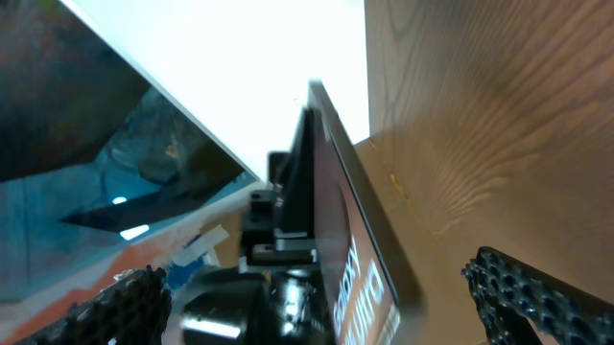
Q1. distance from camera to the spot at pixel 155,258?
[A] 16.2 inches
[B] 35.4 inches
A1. B

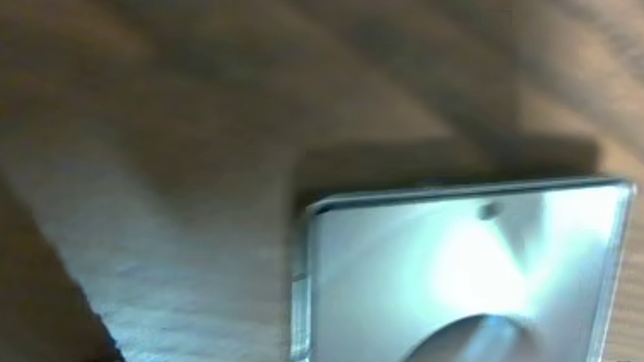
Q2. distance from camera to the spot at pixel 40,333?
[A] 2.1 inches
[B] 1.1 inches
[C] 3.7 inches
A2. C

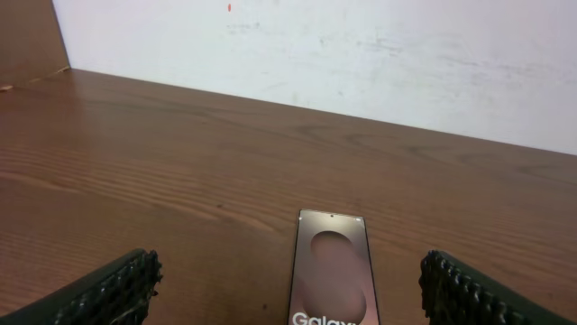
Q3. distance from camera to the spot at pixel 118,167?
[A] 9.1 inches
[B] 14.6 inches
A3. B

